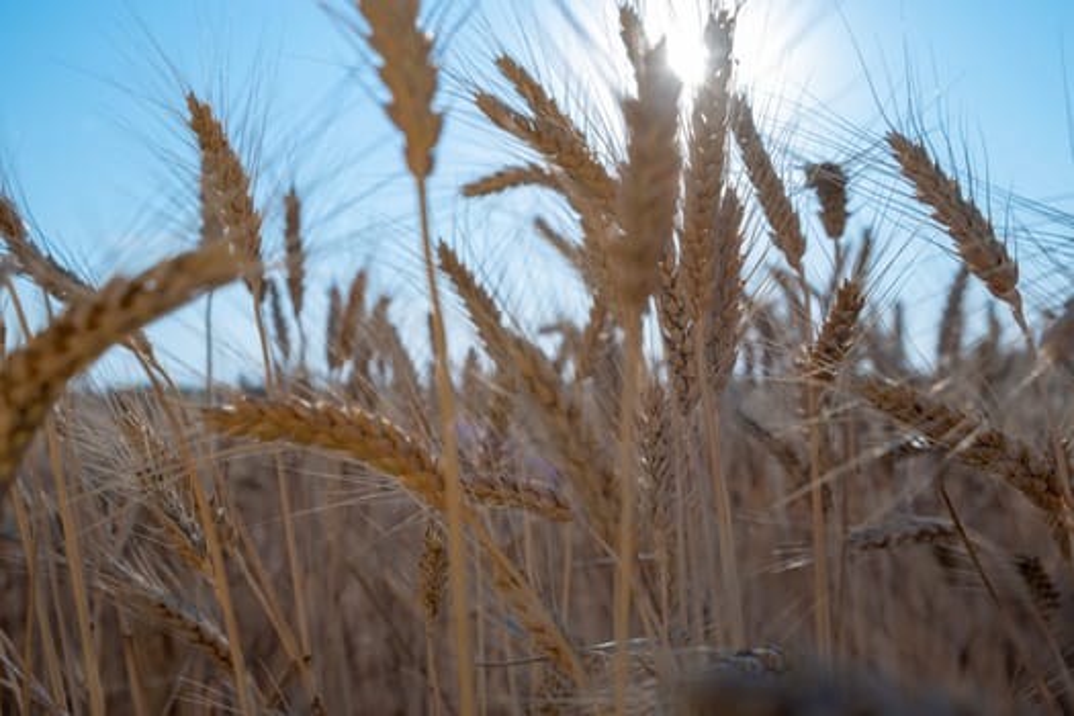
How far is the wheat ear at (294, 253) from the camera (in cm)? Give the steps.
Edges: (292, 186), (296, 319)
Actual size ~ 7.2 cm
Apparent size = sqrt((296 - 292)**2 + (319 - 186)**2) = 133 px
Focal length ~ 1170 px
Depth = focal length * actual size / apparent size = 1170 * 7.2 / 133 = 63.3 cm
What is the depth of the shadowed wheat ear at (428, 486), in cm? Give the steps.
Edges: (202, 411), (582, 675)
Actual size ~ 12.4 cm
Apparent size = sqrt((582 - 202)**2 + (675 - 411)**2) = 463 px
Depth = focal length * actual size / apparent size = 1170 * 12.4 / 463 = 31.3 cm
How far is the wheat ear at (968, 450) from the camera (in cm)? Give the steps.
Edges: (857, 379), (1069, 508)
Actual size ~ 8.2 cm
Apparent size = sqrt((1069 - 857)**2 + (508 - 379)**2) = 248 px
Depth = focal length * actual size / apparent size = 1170 * 8.2 / 248 = 38.7 cm
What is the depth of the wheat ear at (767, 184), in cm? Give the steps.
Edges: (733, 97), (801, 269)
Actual size ~ 7.9 cm
Apparent size = sqrt((801 - 733)**2 + (269 - 97)**2) = 185 px
Depth = focal length * actual size / apparent size = 1170 * 7.9 / 185 = 50.0 cm
